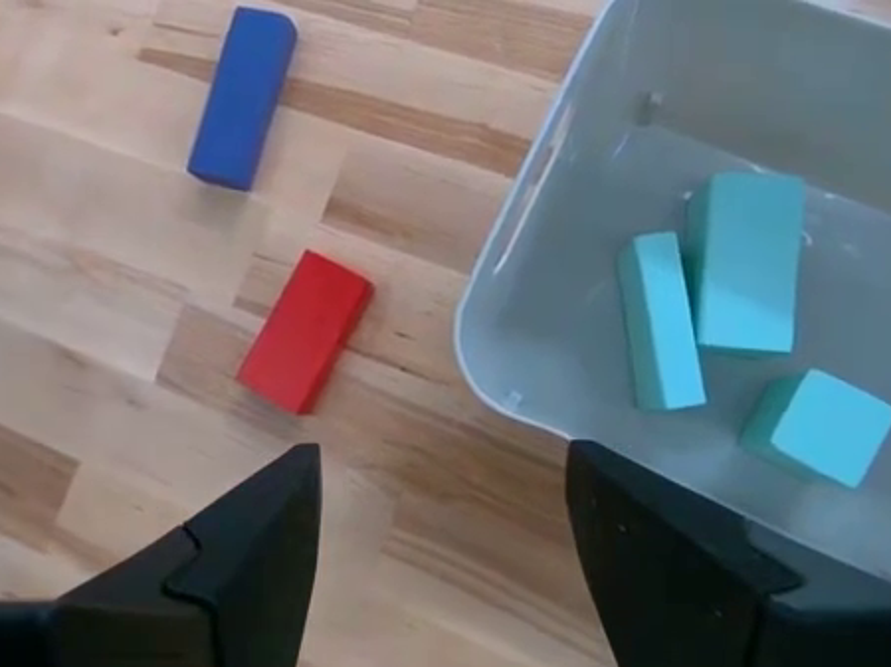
The gripper is, relative to the red block seen at <319, 307> in this image, on the right.
When the white bin seen at <719, 86> and the blue block seen at <262, 36> are compared, the object farther from the robot's fingertips is the blue block.
The blue block seen at <262, 36> is the target; the vertical direction the red block seen at <319, 307> needs to travel in the image is up.
